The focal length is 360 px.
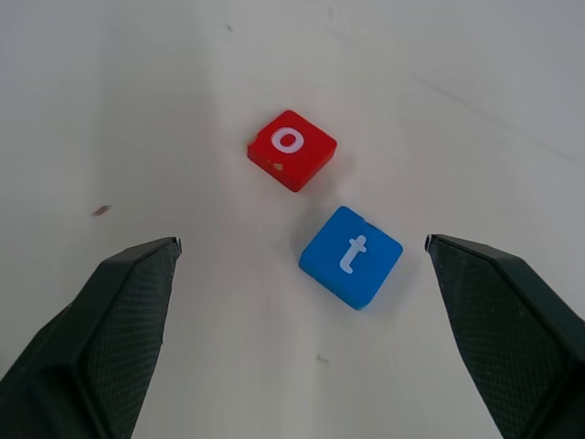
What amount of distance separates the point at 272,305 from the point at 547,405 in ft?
0.32

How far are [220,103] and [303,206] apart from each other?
0.07 metres

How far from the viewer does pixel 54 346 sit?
0.06m

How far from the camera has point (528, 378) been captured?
0.06m

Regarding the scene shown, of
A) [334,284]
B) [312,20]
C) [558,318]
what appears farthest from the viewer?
[312,20]

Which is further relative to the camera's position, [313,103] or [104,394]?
[313,103]

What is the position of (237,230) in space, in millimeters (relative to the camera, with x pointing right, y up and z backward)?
(-22, -5, -157)

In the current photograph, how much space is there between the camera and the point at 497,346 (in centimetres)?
7.1

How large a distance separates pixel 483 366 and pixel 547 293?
2.1cm

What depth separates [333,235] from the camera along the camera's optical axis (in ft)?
0.49

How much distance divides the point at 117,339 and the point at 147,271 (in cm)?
1.8

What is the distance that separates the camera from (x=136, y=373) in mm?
73

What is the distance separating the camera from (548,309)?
62 millimetres

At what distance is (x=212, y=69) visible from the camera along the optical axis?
0.649ft

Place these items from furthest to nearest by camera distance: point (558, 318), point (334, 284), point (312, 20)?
point (312, 20), point (334, 284), point (558, 318)

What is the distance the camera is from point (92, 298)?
0.07 meters

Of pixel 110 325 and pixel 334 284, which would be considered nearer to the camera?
pixel 110 325

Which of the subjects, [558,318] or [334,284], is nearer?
[558,318]

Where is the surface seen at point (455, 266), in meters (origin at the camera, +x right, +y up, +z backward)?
(0.042, -0.012, -0.090)

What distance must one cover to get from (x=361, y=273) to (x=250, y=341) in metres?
0.05

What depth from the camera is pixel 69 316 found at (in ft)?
0.20

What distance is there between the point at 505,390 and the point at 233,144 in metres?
0.15

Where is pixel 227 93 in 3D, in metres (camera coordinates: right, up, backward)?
(-0.032, 0.067, -0.191)
